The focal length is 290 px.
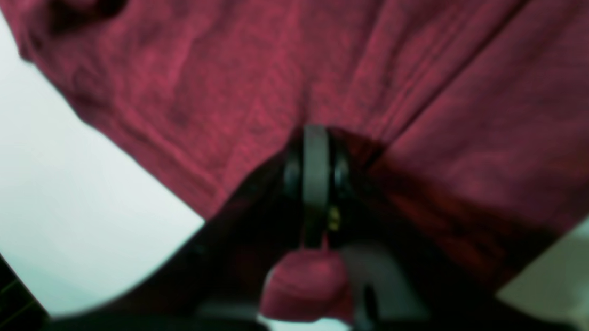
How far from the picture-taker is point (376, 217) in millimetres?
73

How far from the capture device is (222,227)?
0.230 ft

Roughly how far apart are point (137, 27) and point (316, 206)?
12.7 cm

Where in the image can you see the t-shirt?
[336,49]

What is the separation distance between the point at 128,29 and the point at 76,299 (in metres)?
0.261

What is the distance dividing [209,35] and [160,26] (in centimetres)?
2.8

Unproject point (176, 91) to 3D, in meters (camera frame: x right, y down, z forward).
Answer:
(-0.060, -0.038, 0.151)

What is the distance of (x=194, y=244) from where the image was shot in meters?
0.065

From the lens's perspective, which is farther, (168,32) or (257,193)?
(168,32)

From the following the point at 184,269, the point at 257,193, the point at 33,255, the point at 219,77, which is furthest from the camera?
the point at 33,255

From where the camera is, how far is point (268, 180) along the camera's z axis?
8.8 cm

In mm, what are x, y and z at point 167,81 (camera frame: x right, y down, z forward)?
(-64, -43, 151)

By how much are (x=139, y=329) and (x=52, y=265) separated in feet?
1.017

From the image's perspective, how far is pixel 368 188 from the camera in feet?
0.274

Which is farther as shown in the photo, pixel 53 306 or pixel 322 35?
pixel 53 306

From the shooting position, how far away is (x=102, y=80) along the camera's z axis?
0.529ft

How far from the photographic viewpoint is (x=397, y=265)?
0.060m

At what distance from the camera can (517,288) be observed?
107 millimetres
